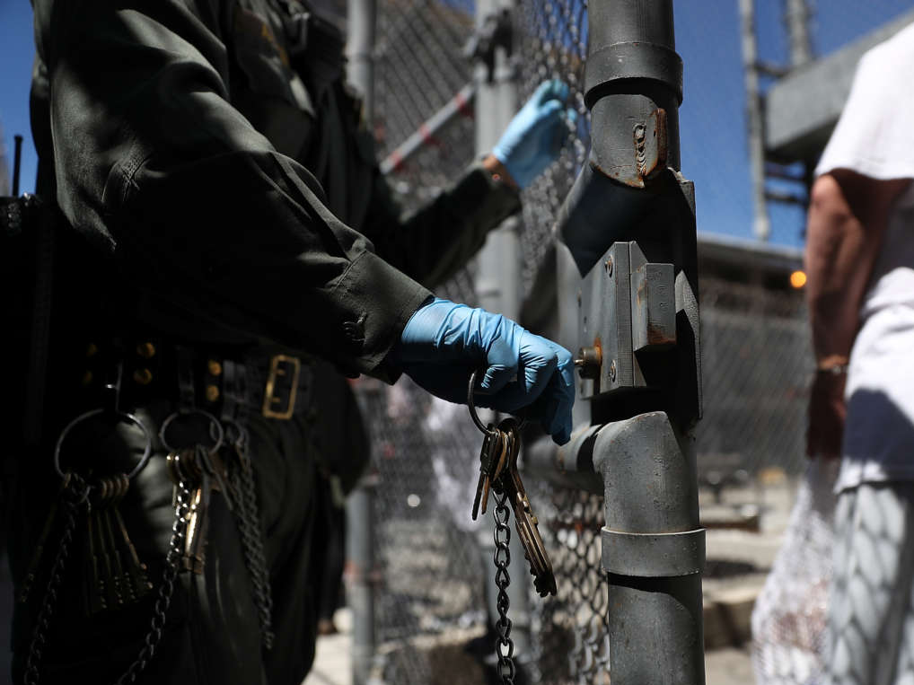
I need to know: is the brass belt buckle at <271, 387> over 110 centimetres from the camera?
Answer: No
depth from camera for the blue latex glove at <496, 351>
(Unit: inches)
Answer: Around 24.7 inches
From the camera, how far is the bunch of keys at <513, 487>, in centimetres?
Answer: Around 60.5 centimetres
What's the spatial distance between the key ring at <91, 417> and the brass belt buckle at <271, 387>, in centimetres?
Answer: Around 16.5 centimetres
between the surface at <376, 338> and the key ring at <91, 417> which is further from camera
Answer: The key ring at <91, 417>
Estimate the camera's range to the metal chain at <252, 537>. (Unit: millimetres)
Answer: Around 821 millimetres
